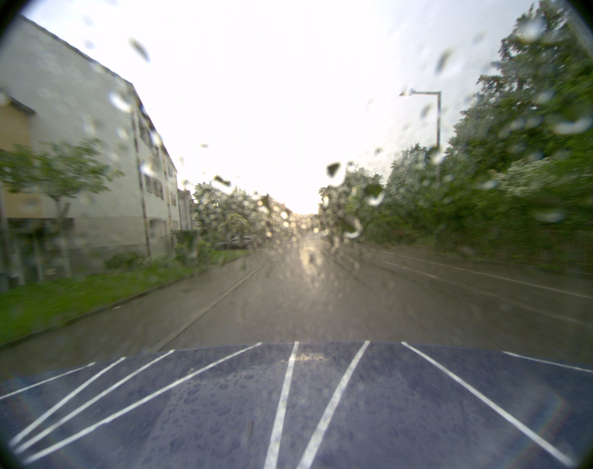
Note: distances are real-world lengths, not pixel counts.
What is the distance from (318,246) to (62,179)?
22.8 m

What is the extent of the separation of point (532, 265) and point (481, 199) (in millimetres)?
2944

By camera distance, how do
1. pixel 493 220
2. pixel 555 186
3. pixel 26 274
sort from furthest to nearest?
pixel 26 274, pixel 493 220, pixel 555 186

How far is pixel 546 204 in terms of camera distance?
19.1 feet

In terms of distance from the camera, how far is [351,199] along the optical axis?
29694 mm

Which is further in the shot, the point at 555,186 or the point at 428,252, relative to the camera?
the point at 428,252

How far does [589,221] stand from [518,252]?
6.34ft

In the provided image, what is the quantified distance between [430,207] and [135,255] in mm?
13284

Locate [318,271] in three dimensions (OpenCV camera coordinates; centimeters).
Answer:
(89, 150, 906)

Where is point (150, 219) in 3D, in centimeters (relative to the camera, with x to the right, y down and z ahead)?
(-824, -94, 1166)

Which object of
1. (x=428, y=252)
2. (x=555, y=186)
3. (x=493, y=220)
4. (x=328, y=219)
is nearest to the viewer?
(x=555, y=186)

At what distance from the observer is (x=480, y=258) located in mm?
8214

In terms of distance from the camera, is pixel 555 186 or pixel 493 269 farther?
pixel 493 269

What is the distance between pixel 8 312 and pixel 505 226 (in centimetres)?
1323

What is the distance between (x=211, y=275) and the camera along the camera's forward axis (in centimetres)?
895

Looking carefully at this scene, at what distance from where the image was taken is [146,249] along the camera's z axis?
10153 mm

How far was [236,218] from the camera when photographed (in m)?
30.5

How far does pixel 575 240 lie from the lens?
5330 mm

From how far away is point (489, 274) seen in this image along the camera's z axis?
21.9ft

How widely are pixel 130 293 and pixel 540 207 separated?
38.2ft

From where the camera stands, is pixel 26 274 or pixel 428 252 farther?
pixel 428 252

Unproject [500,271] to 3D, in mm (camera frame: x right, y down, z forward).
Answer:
(6862, 1163, 7028)

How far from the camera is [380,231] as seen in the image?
18.3m
